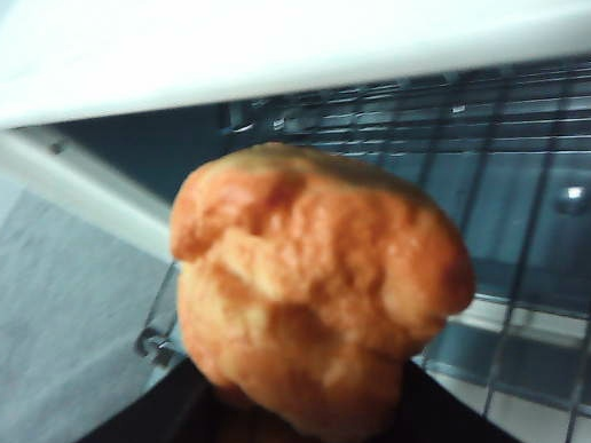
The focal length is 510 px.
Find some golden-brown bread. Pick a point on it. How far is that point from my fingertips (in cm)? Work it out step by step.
Where the fingertips would meet: at (297, 340), depth ≈ 12.3 cm
Golden-brown bread: at (325, 269), depth ≈ 7.7 cm
Ahead = object depth - fingertip depth = 7.7 - 12.3 = -4.6 cm
Right of the fingertips ≈ 0.4 cm
Down from the fingertips ≈ -2.2 cm
Straight-line distance = sqrt(ahead^2 + right^2 + down^2) = sqrt((-4.6)^2 + 0.4^2 + (-2.2)^2) = 5.1 cm
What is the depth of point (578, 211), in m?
0.23
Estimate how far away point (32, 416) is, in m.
0.44
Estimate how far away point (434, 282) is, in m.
0.08
